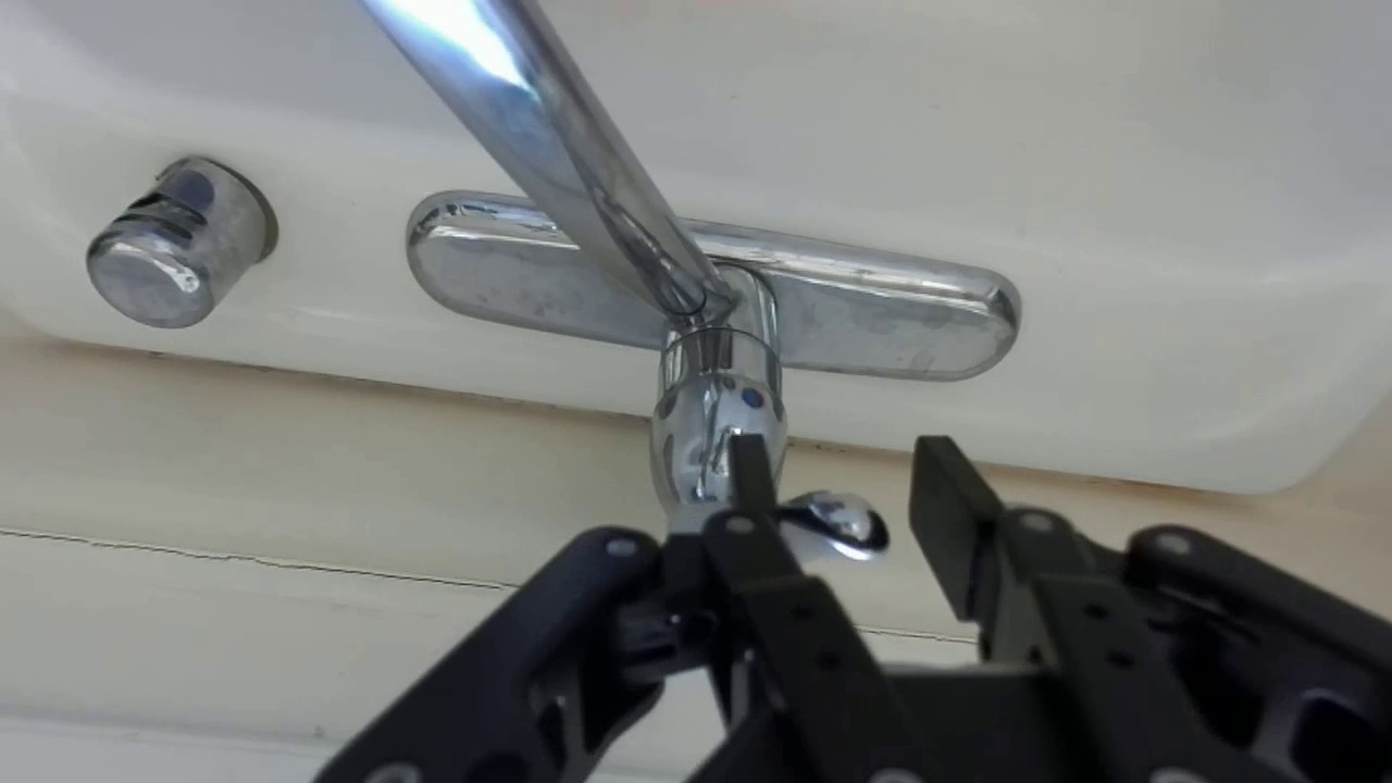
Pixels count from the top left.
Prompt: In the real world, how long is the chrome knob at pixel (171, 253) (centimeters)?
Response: 6.6 cm

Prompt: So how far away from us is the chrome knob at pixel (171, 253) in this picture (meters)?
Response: 0.280 m

